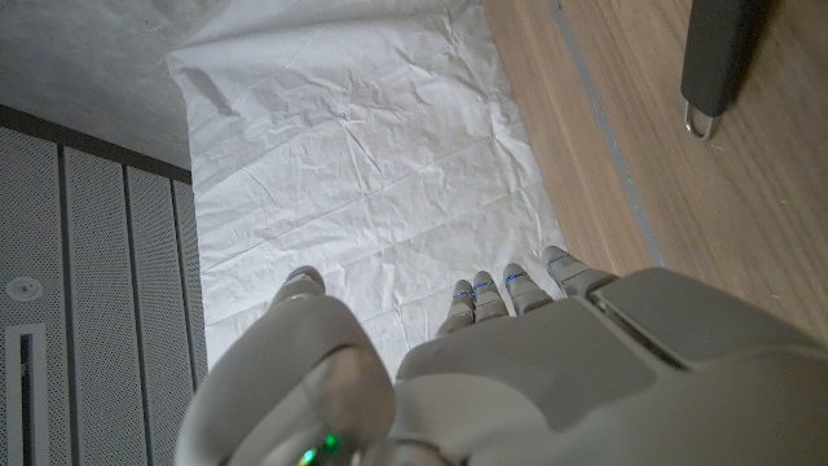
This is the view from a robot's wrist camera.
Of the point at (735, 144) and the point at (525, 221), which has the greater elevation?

the point at (525, 221)

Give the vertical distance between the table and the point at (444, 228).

20.1 cm

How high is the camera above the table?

14.5 cm

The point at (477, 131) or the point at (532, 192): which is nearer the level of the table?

the point at (532, 192)

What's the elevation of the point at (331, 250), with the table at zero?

45.3 cm

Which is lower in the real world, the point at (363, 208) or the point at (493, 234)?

the point at (493, 234)

